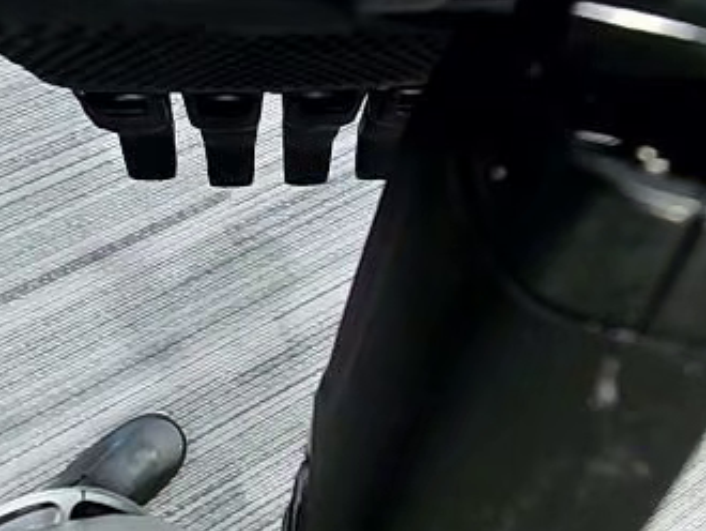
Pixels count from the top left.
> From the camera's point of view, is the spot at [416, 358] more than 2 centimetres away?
Yes.
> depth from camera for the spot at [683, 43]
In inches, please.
Around 2 inches.
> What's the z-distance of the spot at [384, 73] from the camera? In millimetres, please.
Around 76 millimetres.
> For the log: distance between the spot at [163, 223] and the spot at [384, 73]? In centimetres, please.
Around 56 centimetres.
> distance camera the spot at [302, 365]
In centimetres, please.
Around 62 centimetres.
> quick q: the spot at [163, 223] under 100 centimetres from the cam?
Yes.
